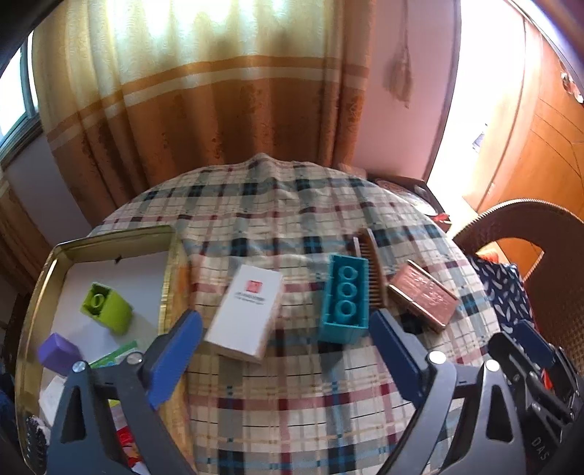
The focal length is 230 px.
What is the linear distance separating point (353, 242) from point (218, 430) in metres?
0.226

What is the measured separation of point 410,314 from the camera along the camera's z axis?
18.2cm

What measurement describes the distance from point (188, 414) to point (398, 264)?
0.245 metres

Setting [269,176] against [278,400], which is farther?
[269,176]

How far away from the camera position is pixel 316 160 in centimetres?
59.1

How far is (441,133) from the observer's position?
696mm

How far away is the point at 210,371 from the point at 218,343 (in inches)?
1.33

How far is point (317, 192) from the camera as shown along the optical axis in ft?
0.954

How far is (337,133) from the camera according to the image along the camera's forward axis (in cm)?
52.6

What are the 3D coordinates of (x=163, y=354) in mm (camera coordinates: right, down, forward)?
(-48, 41, 71)

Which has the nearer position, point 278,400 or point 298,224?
point 278,400

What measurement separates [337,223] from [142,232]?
0.718 feet

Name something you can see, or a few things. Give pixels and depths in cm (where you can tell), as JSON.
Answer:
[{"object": "green block", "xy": [106, 308], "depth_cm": 13.2}, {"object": "teal toy brick", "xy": [343, 305], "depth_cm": 15.4}, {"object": "gold metal tray", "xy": [120, 237], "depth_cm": 19.3}, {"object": "brown comb", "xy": [372, 270]}, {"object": "white box", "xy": [246, 310], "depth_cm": 16.5}, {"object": "copper-coloured box", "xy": [423, 296], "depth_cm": 17.6}]

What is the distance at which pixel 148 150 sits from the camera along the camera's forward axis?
46.9 centimetres

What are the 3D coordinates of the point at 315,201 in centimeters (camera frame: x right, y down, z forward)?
(3.9, -6.3, 28.2)

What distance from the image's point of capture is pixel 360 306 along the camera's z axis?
0.152 m

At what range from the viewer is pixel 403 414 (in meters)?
0.122

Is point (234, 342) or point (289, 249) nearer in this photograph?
point (234, 342)
